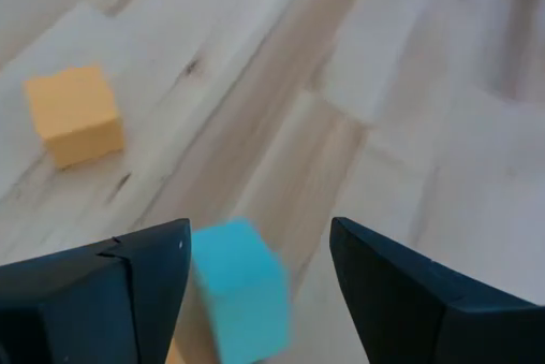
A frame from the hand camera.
How far must the end effector move forward until its tips are level with the teal block (inches)? The teal block: 0.5 inches.
Q: in the gripper frame, how should the end effector translate to align with the teal block (inches)? 0.2 inches left and 1.2 inches down in the tool frame.
